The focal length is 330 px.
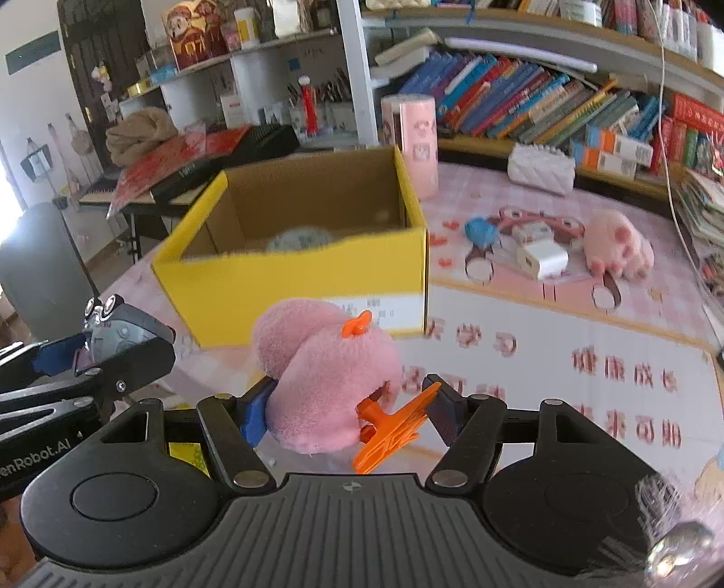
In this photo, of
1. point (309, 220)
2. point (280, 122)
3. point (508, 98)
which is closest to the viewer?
point (309, 220)

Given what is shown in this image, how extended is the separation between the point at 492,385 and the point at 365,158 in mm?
303

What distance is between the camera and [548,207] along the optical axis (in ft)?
1.530

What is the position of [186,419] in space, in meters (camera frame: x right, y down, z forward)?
(-0.045, 0.033, 0.082)

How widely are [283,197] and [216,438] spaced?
413 millimetres

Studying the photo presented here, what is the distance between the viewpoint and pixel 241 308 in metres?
0.294

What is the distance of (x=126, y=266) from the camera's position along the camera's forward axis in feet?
6.399

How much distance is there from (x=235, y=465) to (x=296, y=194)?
1.376 ft

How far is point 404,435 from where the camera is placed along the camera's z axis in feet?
0.379

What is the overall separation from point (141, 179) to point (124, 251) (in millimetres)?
1735

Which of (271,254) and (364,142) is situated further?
(364,142)

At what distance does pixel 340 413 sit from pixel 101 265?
272.7 cm

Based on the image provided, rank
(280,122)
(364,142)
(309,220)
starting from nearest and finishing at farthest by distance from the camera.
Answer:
(309,220) → (364,142) → (280,122)

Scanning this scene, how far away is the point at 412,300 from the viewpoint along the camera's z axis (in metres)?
0.286

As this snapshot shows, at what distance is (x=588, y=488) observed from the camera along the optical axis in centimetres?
4.4

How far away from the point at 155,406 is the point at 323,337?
0.061m

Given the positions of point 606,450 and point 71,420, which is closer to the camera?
point 606,450

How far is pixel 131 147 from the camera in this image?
0.939 m

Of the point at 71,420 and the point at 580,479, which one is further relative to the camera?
the point at 71,420

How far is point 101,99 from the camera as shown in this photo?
4.674 feet

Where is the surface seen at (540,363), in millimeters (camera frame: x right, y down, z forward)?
(175, 58, 271)

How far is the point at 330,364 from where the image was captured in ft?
0.366

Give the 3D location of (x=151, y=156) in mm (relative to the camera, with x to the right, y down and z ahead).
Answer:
(-642, -465, 888)
